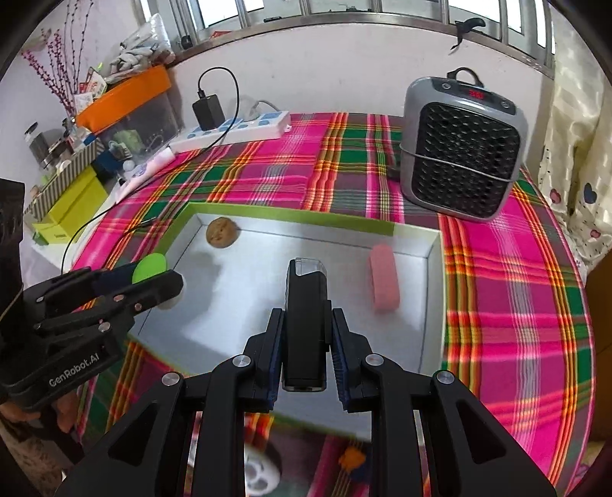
viewer distance to the pink bar located at [383, 281] (m): 0.153
the grey heater located at [463, 153] ↔ the pink bar located at [383, 281] distance (m): 0.128
the tray located at [430, 291] depth value (m): 0.157
range the tray located at [430, 291] to pixel [291, 246] (m): 0.124
sensor-to-pixel [464, 279] distance (m): 0.165
camera-to-grey heater located at [463, 153] distance (m): 0.148
pixel [364, 307] / pixel [166, 242] distance (m): 0.189
line length pixel [483, 212] to pixel [464, 279] (m): 0.070
